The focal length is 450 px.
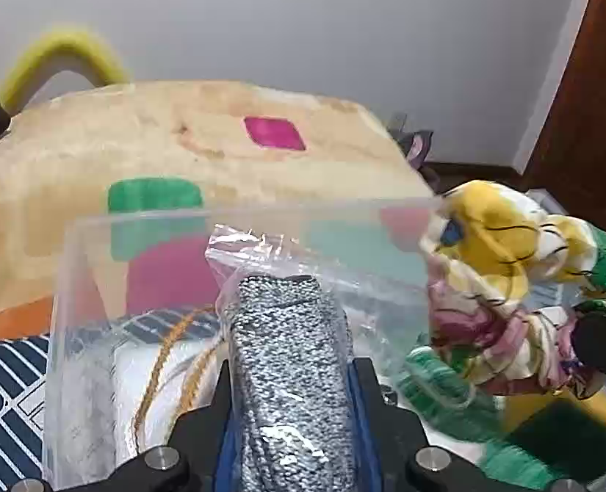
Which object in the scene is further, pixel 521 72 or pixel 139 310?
pixel 521 72

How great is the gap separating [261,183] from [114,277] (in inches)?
15.09

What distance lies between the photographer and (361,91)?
1643mm

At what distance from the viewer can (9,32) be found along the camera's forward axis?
102.9cm

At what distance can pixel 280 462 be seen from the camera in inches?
3.44

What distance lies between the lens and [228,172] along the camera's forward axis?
55.3 cm

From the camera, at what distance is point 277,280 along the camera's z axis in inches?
4.83

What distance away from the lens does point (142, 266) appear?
188 millimetres

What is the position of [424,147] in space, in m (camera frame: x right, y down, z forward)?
(0.444, -0.361, 1.594)

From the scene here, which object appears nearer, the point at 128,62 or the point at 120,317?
the point at 120,317

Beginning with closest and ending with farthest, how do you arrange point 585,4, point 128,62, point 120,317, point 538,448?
point 538,448
point 120,317
point 128,62
point 585,4

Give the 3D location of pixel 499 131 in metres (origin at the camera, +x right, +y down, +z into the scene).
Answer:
(0.974, -0.571, 2.045)

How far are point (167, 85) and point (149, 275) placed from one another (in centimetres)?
61.7

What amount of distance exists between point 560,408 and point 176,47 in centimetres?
142.2

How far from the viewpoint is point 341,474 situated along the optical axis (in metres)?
0.09

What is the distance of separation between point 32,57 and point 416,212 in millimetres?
1350

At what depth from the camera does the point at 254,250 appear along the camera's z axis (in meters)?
0.14

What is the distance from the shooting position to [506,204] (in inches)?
4.66

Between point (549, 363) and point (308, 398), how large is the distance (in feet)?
0.27

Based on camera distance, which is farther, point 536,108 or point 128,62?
point 536,108

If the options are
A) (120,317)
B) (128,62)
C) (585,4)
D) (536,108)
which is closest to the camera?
(120,317)

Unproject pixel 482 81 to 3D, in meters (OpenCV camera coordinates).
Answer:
(0.795, -0.734, 1.808)
